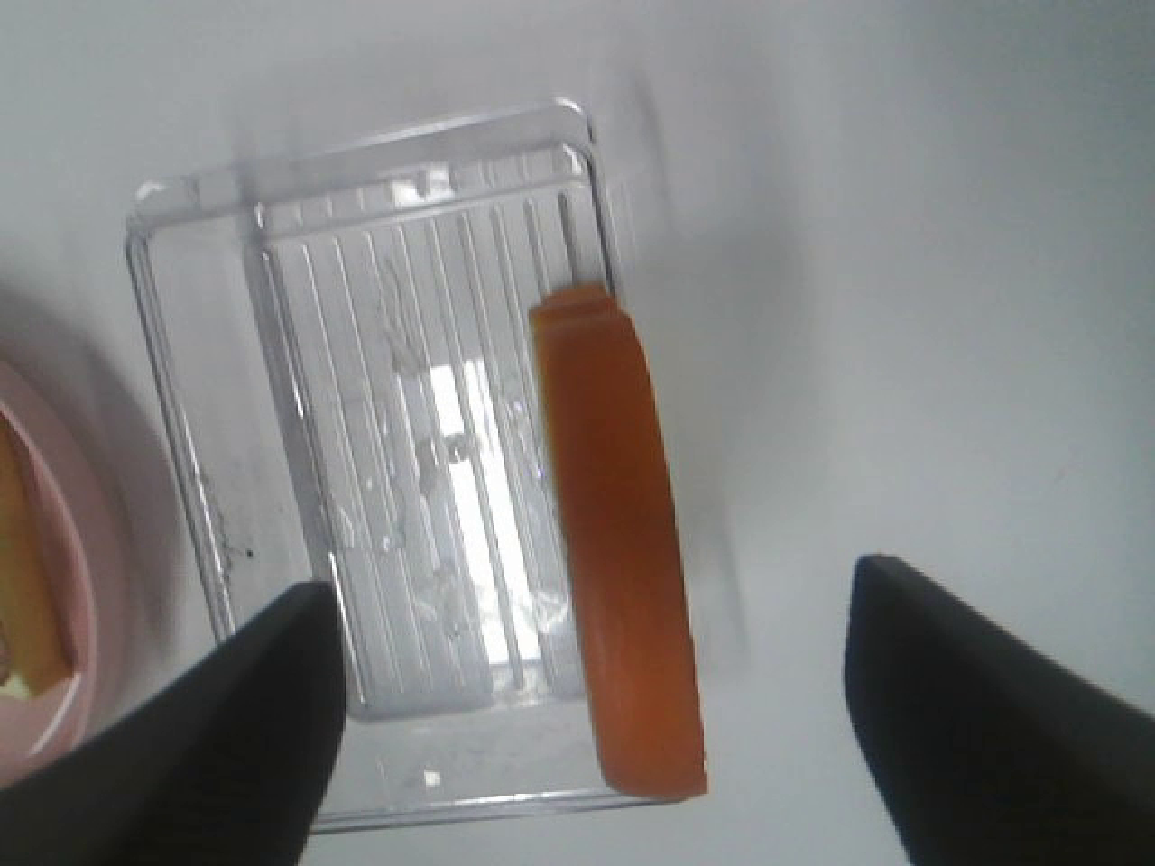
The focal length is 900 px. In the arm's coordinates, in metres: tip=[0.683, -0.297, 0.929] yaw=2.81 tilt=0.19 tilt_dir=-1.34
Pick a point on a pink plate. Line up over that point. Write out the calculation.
Pink plate: at (42, 726)
Going straight down, the gripper lands at: (625, 554)
Error right in the image ≈ -0.209 m
Error up in the image ≈ -0.121 m
Image right, in the arm's axes = (cos(yaw), sin(yaw)) = (cos(2.81), sin(2.81)) = (-0.946, 0.326)
Image up, in the arm's axes = (-sin(yaw), cos(yaw)) = (-0.326, -0.946)
Move = error right × image right + error up × image up = -0.209 × (-0.946, 0.326) + (-0.121) × (-0.326, -0.946) = (0.237, 0.046) m
Goal = tip + move = (0.683, -0.297) + (0.237, 0.046) = (0.920, -0.251) m
Length of the move = √(0.237² + 0.046²) = 0.241 m
Lined up to begin with (within 0.02 m)? 0.241 ≥ 0.02, so no
